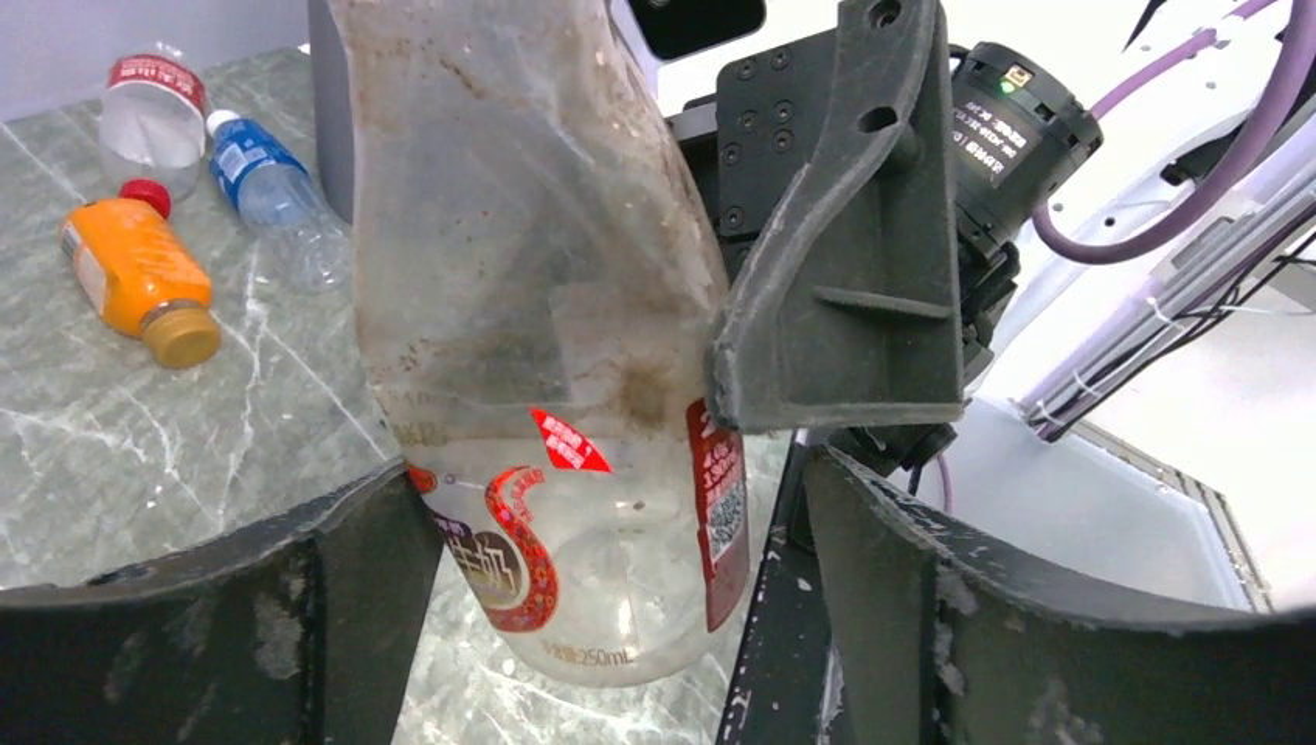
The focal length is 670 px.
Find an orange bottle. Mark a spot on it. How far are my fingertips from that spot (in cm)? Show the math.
Where the fingertips would meet: at (628, 455), depth ≈ 14.9 cm
Orange bottle: at (143, 280), depth ≈ 42.6 cm
Ahead = object depth − fingertip depth = 42.6 − 14.9 = 27.7 cm
Right of the fingertips ≈ -32.3 cm
Down from the fingertips ≈ -8.0 cm
Total distance = √(ahead² + right² + down²) = √(27.7² + (-32.3)² + (-8.0)²) = 43.3 cm
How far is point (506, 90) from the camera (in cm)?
8.4
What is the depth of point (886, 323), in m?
0.141
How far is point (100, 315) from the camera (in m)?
0.450
